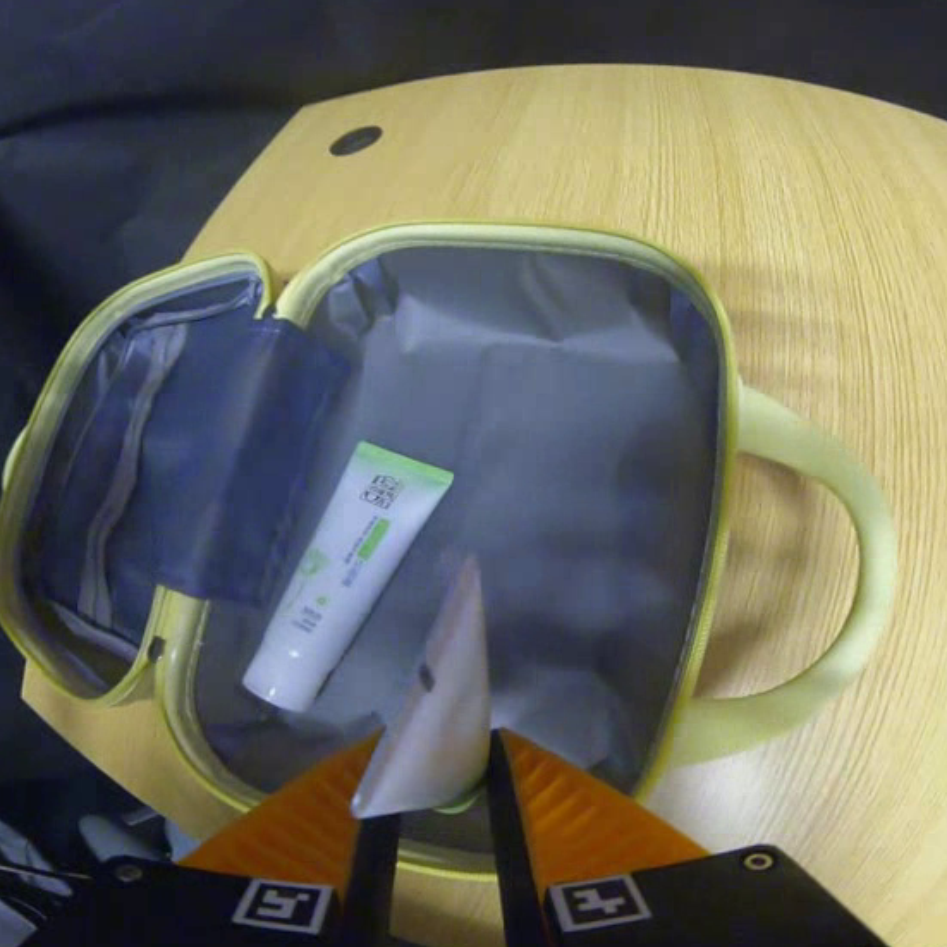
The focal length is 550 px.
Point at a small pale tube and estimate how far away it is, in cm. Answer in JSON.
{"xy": [392, 487], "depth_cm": 28.2}
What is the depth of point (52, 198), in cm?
48.5
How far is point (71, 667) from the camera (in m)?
0.277
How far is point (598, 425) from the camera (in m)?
0.256
